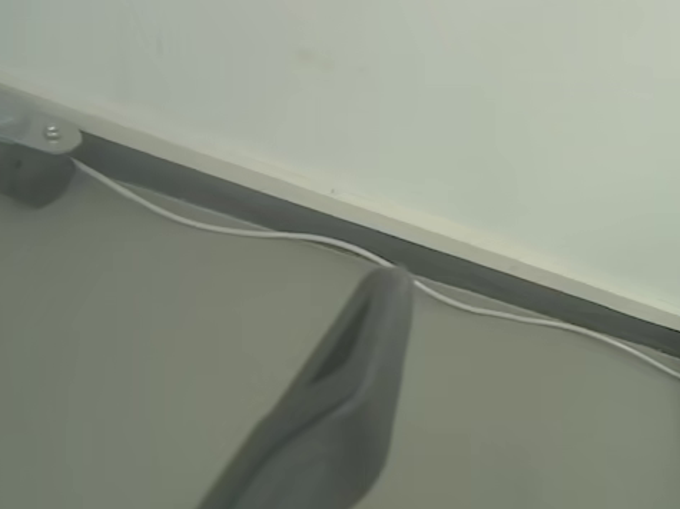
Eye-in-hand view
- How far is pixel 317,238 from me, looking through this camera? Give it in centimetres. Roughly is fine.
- Approx. 81 cm.
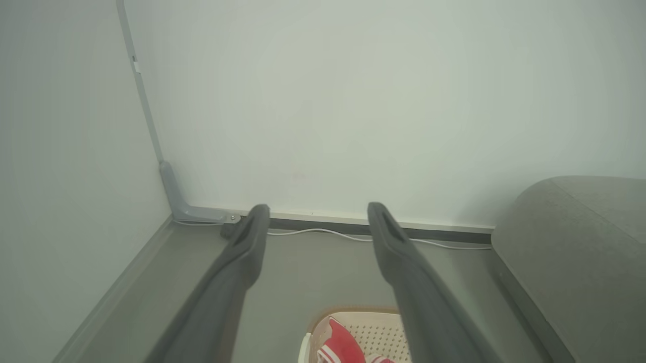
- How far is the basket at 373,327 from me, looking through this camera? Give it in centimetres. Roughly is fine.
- Approx. 47 cm.
